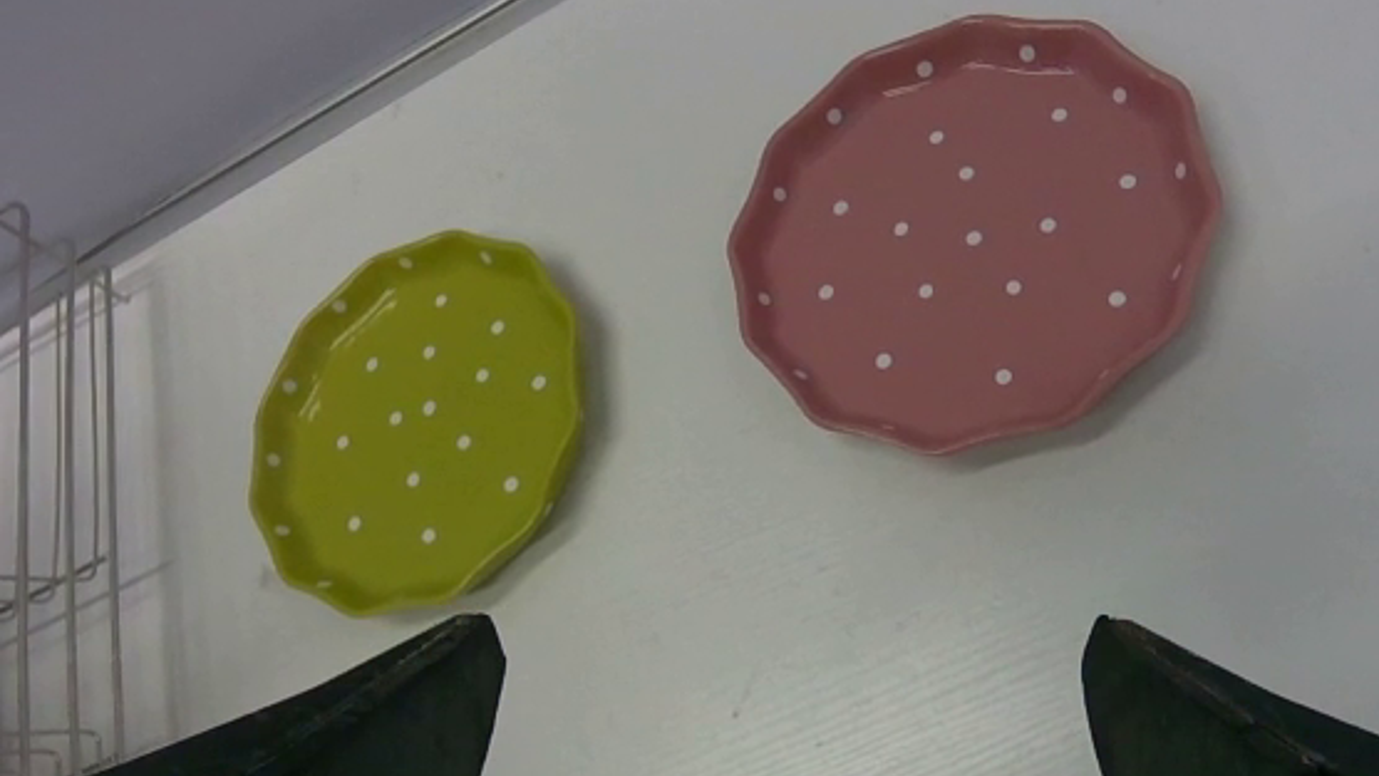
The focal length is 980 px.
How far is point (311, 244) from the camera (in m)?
0.555
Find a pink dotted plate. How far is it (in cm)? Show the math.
Position in the image: (973, 234)
Endpoints: (737, 287), (1213, 176)
Size in the image = sqrt((1213 - 737)^2 + (287 - 176)^2) = 489 px
Physical size ≈ 19.2 cm
Distance from the camera = focal length * physical size / size in the image = 980 * 19.2 / 489 = 38.5 cm
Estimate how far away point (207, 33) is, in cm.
53.4
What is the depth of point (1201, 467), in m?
0.351
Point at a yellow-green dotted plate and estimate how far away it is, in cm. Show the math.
Position in the image: (415, 432)
Endpoints: (332, 604), (511, 244)
Size in the image = sqrt((511 - 332)^2 + (604 - 244)^2) = 402 px
Physical size ≈ 19.1 cm
Distance from the camera = focal length * physical size / size in the image = 980 * 19.1 / 402 = 46.6 cm
